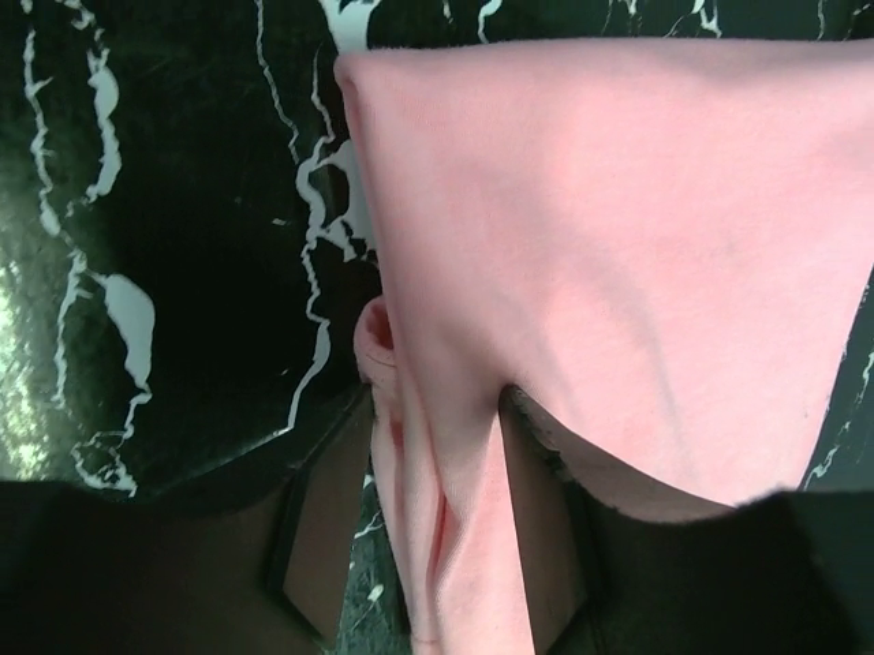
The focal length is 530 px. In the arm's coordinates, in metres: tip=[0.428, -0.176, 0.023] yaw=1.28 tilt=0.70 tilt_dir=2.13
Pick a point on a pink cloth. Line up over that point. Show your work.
Pink cloth: pixel (623, 228)
Where the gripper would land: (432, 401)
Offset right in the picture ≈ 0.064 m
Offset up in the picture ≈ 0.044 m
Picture right, in the arm's axes = (cos(yaw), sin(yaw)) = (cos(1.28), sin(1.28)) = (0.287, 0.958)
Picture up, in the arm's axes = (-sin(yaw), cos(yaw)) = (-0.958, 0.287)
Move = offset right × picture right + offset up × picture up = 0.064 × (0.287, 0.958) + 0.044 × (-0.958, 0.287) = (-0.024, 0.074) m
New position = tip + move = (0.428, -0.176) + (-0.024, 0.074) = (0.404, -0.102) m
Length of the move = √((-0.024)² + 0.074²) = 0.078 m
Already lined up (within 0.02 m)? 0.078 ≥ 0.02, so no
